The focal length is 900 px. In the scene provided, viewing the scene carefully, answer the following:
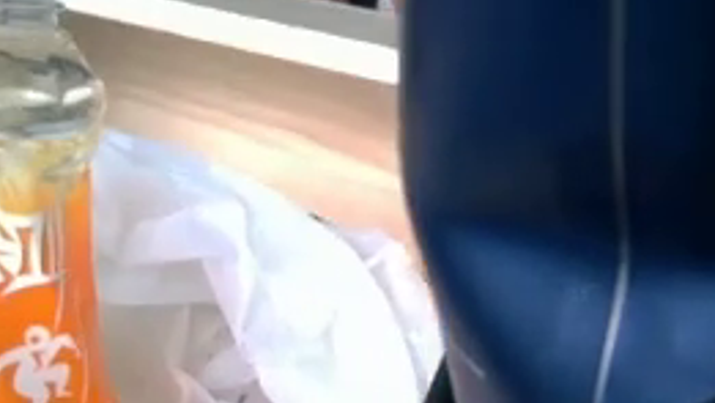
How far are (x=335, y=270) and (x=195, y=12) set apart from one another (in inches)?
7.55

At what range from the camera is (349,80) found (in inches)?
24.58

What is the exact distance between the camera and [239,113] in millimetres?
686

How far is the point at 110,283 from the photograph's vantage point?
478 millimetres

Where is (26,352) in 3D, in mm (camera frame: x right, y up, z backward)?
(-126, -60, -380)

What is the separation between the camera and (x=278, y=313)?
465 millimetres

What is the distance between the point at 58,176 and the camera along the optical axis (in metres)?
0.367

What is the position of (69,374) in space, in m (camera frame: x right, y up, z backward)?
(-0.114, -0.072, -0.391)

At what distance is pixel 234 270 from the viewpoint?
466 mm

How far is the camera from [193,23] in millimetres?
573

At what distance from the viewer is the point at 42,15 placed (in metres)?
0.364

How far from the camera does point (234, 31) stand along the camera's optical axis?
0.559 meters

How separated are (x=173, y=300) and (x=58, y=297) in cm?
10.8

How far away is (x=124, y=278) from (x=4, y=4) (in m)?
0.163

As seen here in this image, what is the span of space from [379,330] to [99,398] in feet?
0.414

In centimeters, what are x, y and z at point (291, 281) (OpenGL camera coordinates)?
(-3.2, -4.1, -46.6)
